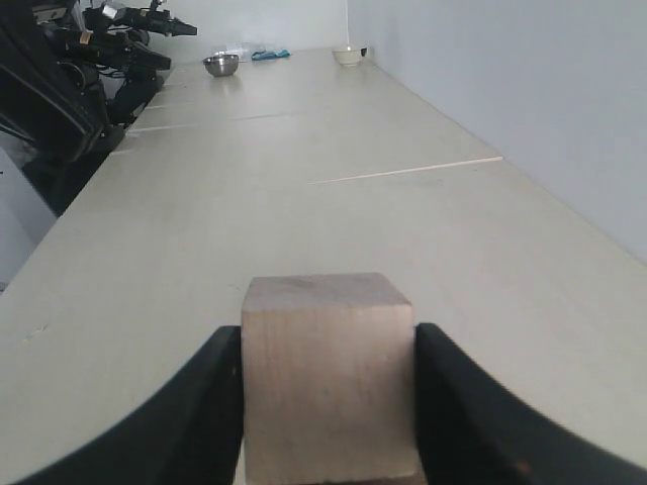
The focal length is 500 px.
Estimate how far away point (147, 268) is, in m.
0.610
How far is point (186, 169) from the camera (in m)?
0.904
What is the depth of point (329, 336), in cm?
10.4
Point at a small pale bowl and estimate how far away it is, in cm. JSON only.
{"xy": [349, 56], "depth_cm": 159.9}
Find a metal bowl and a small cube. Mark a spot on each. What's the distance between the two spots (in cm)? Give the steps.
Metal bowl: pixel (221, 66), depth ≈ 166.6 cm
Small cube: pixel (329, 376), depth ≈ 10.4 cm
Difference in the image plane ≈ 64.7 cm
Depth difference = 166.6 − 10.4 = 156.2 cm
Straight-line distance = √(difference in the image plane² + depth difference²) = √(64.7² + 156.2²) = 169.1 cm
